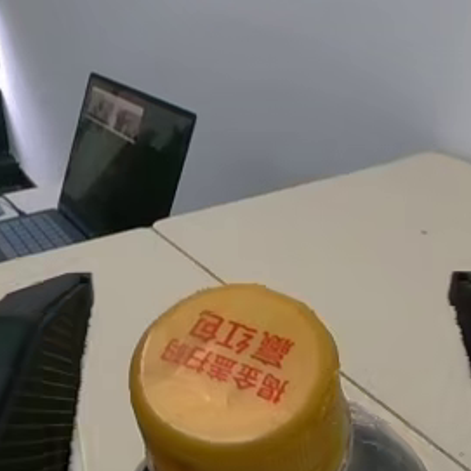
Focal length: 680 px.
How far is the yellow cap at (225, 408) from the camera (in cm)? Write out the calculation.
True span ≈ 2.4 cm
Edge pixels: (138, 422), (339, 392)
Apparent span = √((339 - 138)² + (422 - 392)²) = 203 px
Depth = focal length × true span / apparent span = 680 × 2.4 / 203 = 8.0 cm
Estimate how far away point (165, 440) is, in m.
0.079
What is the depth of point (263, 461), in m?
0.077
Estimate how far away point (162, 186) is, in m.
0.796
